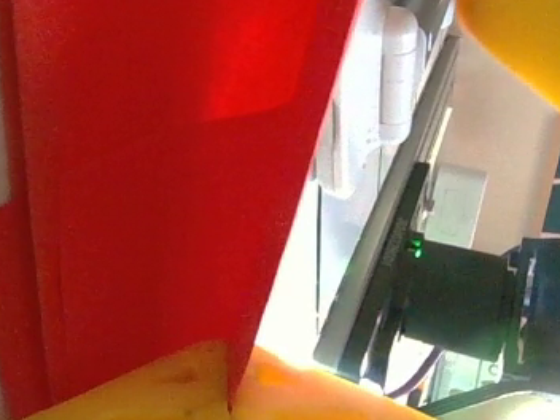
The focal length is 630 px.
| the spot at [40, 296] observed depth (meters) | 0.079 |
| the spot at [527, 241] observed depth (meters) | 0.393 |
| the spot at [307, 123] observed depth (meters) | 0.085 |
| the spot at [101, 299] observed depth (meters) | 0.089 |
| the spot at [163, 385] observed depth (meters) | 0.078 |
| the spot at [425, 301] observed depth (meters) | 0.383 |
